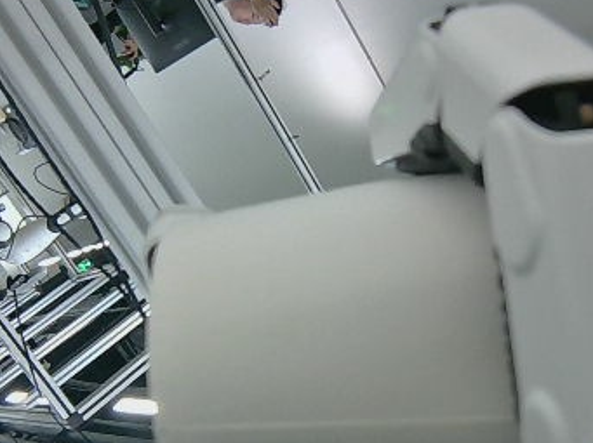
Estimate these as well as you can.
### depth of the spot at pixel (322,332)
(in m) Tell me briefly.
Roughly 0.102 metres from the viewpoint.

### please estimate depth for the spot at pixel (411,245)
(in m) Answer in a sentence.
The spot at pixel (411,245) sits about 0.102 metres away.

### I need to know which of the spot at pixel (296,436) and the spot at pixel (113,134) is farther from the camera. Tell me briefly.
Looks like the spot at pixel (113,134).

